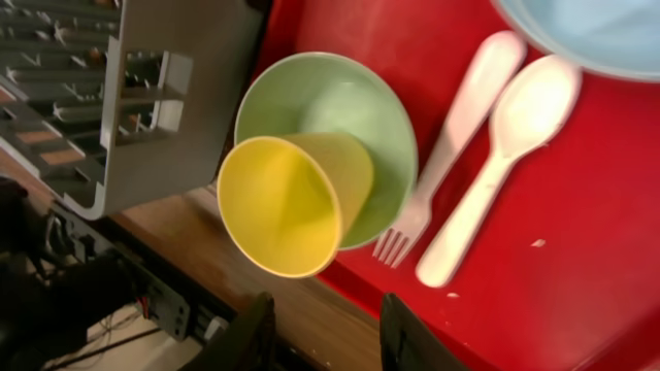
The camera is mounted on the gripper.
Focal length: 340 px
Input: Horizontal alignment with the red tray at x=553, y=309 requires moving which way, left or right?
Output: Right.
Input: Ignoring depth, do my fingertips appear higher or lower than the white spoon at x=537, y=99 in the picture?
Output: Lower.
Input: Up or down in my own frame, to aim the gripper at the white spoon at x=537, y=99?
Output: Up.
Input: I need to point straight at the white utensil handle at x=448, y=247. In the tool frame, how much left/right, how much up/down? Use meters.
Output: Right by 0.079 m / down by 0.058 m.
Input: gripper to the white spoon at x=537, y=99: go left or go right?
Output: Right.
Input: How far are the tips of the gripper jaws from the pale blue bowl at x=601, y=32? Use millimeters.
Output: 181 mm.
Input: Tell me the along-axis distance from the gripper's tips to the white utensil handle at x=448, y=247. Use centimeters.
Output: 11.1 cm.
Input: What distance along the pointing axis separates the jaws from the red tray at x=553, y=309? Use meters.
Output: 0.088 m.
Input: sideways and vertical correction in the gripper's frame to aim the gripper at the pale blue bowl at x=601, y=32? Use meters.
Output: Right by 0.130 m / up by 0.072 m.
